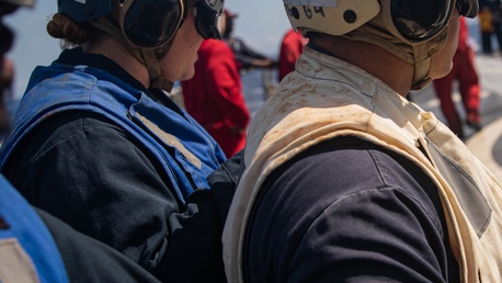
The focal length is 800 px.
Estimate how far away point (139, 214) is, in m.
1.07
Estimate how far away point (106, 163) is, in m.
1.11
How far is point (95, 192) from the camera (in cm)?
108.1
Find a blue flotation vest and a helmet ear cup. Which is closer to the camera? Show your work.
Blue flotation vest: at (127, 114), depth ~ 122.4 cm
Helmet ear cup: at (150, 12), depth ~ 137.2 cm
Comparison: 122.4 < 137.2
Closer: blue flotation vest
